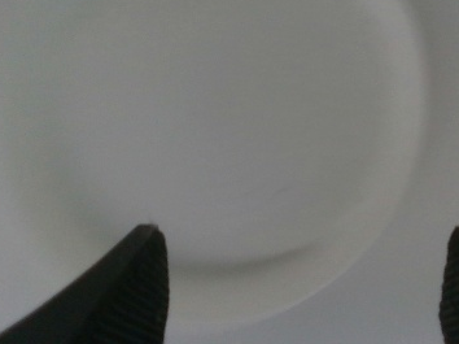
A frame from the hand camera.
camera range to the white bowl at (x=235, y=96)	273 mm
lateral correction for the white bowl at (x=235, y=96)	left
